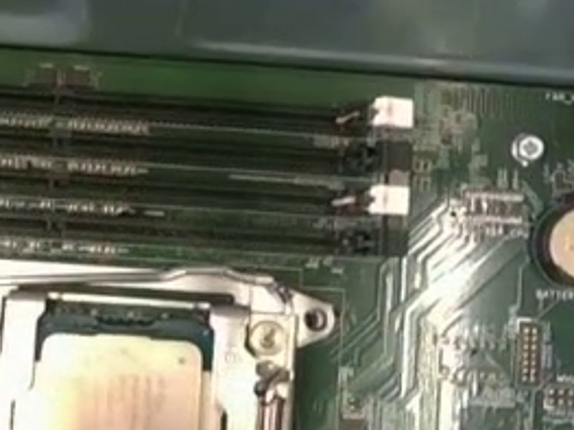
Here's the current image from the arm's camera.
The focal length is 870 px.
**Question:** Find the distance between the green board at 479,341 and the camera.
[a] 139 millimetres
[b] 226 millimetres
**Answer:** b

**Question:** If I'm looking through this camera, how far away is pixel 103,175?
[a] 209 millimetres
[b] 146 millimetres
[c] 102 millimetres
**Answer:** a

**Question:** Checking: how far is pixel 51,75 from the cpu cover at 129,420?
[a] 86 millimetres
[b] 59 millimetres
**Answer:** a

**Question:** Range to the cpu cover at 129,420?
[a] 102 millimetres
[b] 52 millimetres
[c] 27 millimetres
[d] 199 millimetres
**Answer:** d

**Question:** how far apart pixel 103,175 and the green board at 479,341
[a] 102 millimetres
[b] 193 millimetres
[c] 365 millimetres
**Answer:** a

